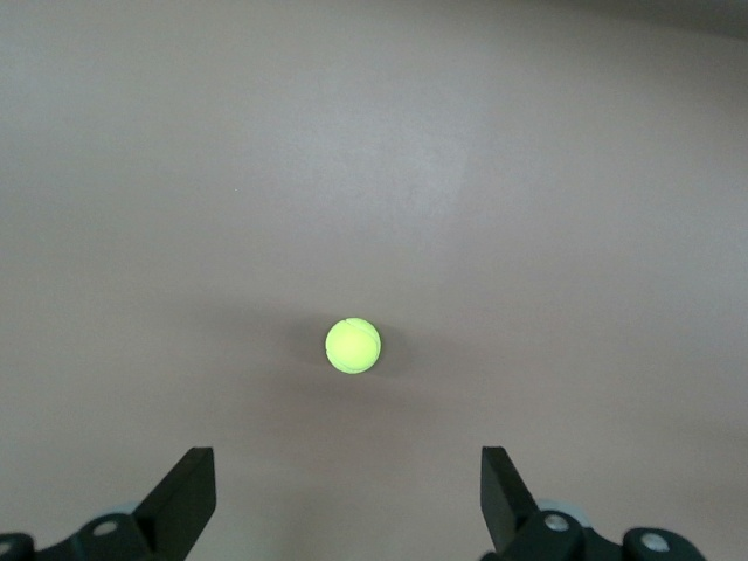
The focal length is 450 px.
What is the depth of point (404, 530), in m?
0.608
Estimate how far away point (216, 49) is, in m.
0.519
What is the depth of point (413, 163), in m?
0.539
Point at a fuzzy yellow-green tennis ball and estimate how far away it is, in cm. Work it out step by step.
Pixel: (352, 344)
Endpoints: (325, 345), (380, 345)
Apparent span = 380 - 325 = 55 px
Physical span ≈ 6.1 cm
Distance = focal length · physical span / apparent span = 450 · 6.1 / 55 = 49.9 cm
